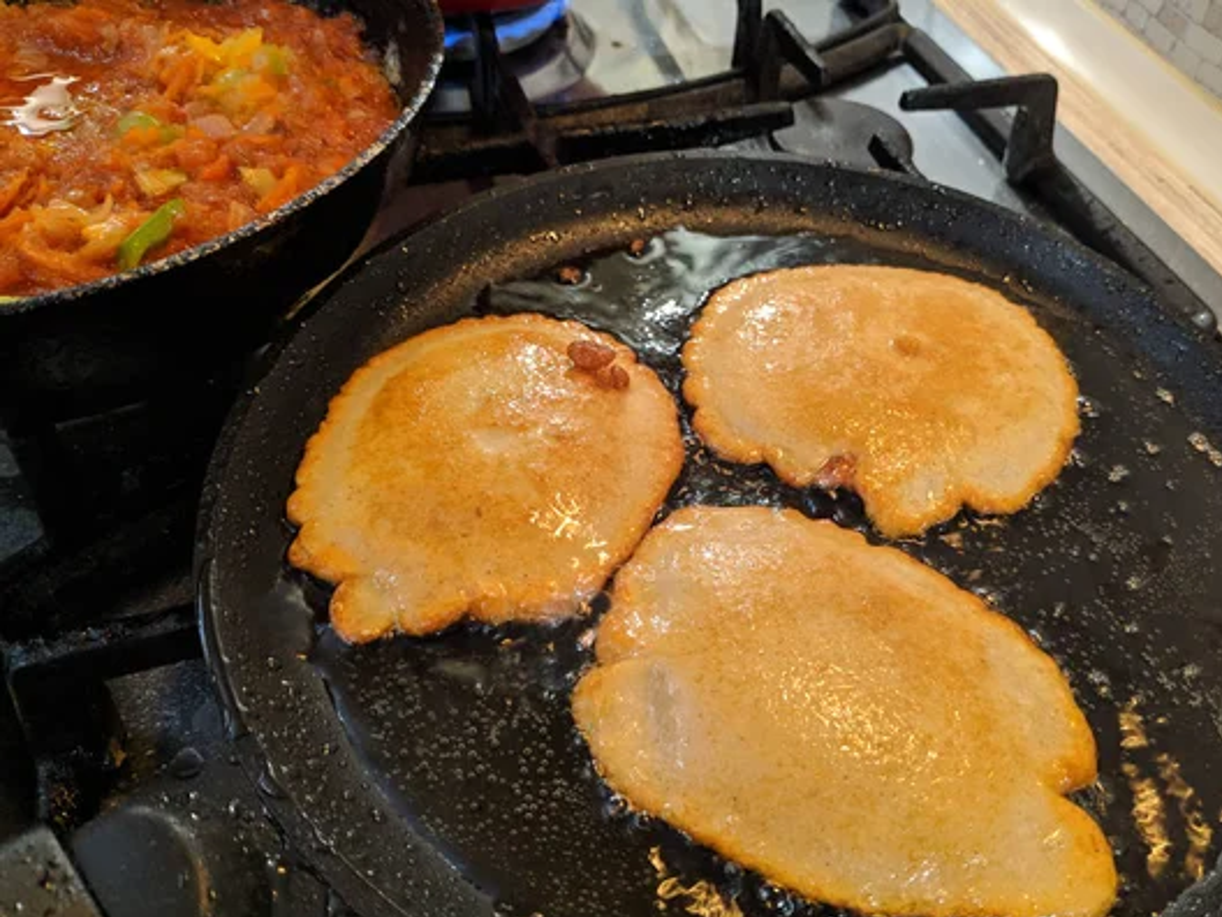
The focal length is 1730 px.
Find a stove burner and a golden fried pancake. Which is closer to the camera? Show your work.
Stove burner: pixel (845, 135), depth ≈ 57.8 cm
Golden fried pancake: pixel (843, 725), depth ≈ 37.8 cm
Depths: 37.8 < 57.8
Closer to the camera: golden fried pancake
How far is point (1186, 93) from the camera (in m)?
0.604
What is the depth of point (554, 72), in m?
0.613
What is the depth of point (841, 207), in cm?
49.9
